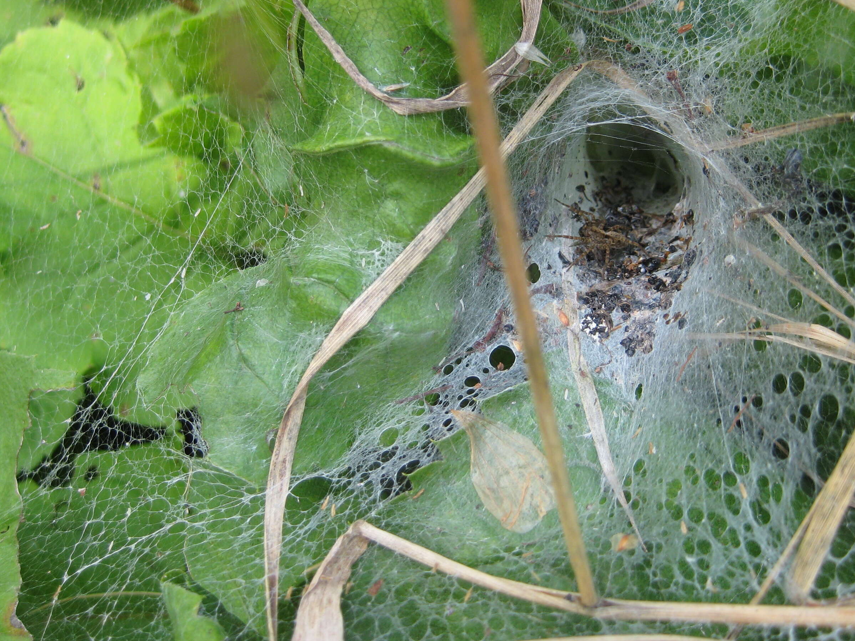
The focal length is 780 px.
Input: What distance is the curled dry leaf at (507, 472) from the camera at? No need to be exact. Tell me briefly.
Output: From the lens, the curled dry leaf at (507, 472) is about 0.13 m away.
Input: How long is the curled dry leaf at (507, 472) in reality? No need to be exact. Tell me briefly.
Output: The estimate for the length of the curled dry leaf at (507, 472) is 0.02 m.
